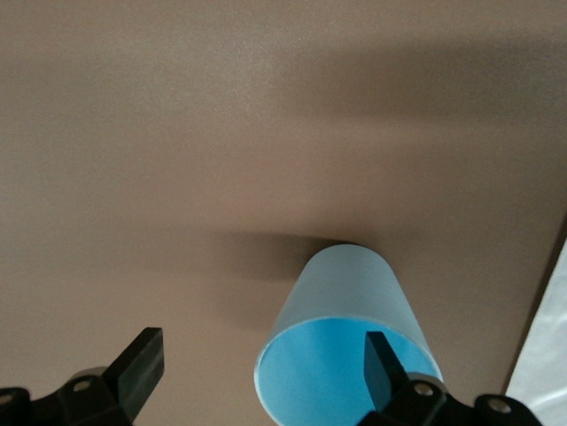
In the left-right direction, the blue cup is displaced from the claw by 36 millimeters right.
